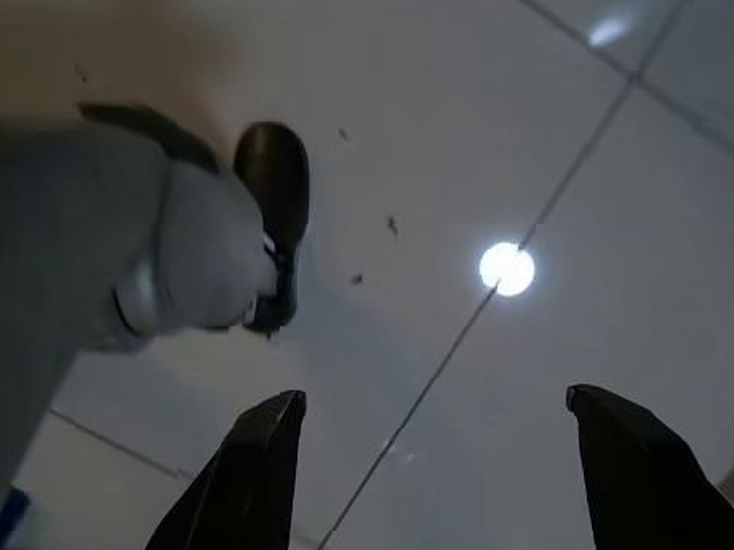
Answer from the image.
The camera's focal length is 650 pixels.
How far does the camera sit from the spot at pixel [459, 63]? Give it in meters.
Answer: Roughly 0.631 m.
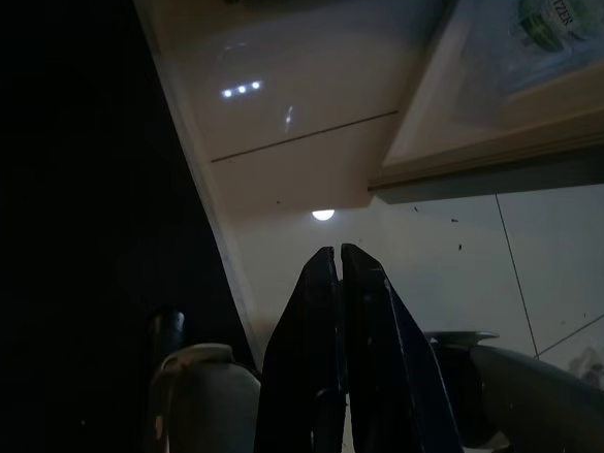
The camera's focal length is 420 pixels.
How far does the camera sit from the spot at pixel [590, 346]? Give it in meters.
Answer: Roughly 0.946 m.
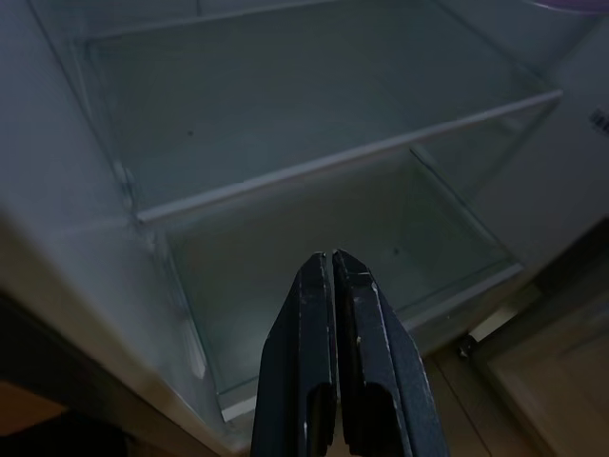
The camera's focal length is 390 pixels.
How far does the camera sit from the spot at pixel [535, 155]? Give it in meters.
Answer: Roughly 0.474 m.
